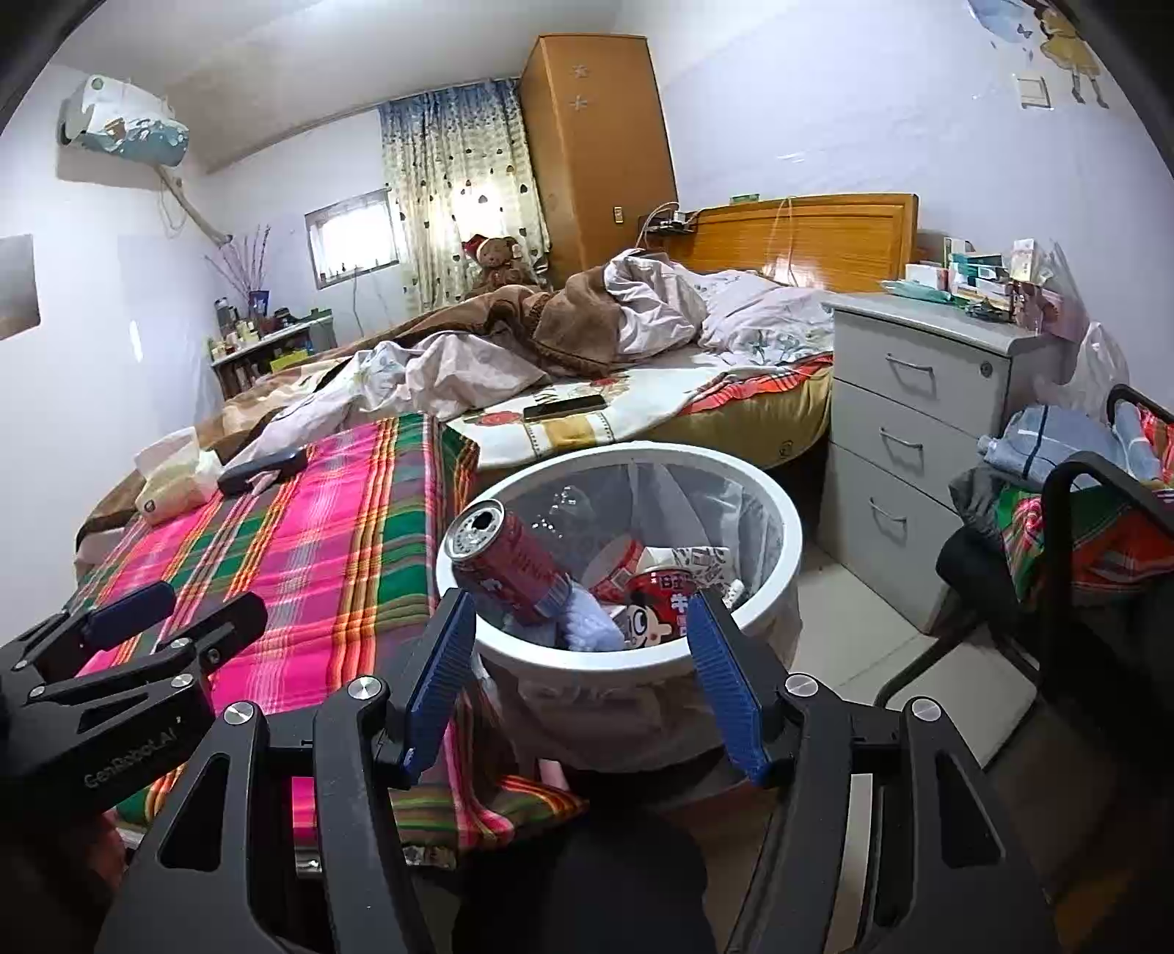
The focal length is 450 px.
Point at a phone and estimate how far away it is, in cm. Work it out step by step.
Pixel: (577, 405)
Edges: (522, 415), (605, 400)
Size in the image = sqrt((605 - 522)**2 + (415 - 400)**2) = 84 px
True size ~ 16.0 cm
Distance from the camera = focal length * true size / size in the image = 450 * 16.0 / 84 = 85.7 cm
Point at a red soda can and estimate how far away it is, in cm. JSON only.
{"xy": [486, 541], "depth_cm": 26.0}
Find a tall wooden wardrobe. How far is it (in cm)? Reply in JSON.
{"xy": [593, 114], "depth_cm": 161.9}
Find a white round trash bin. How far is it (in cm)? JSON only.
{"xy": [629, 710], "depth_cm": 20.4}
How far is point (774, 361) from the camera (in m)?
0.874
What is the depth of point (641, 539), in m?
0.397
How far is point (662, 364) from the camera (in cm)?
104.6
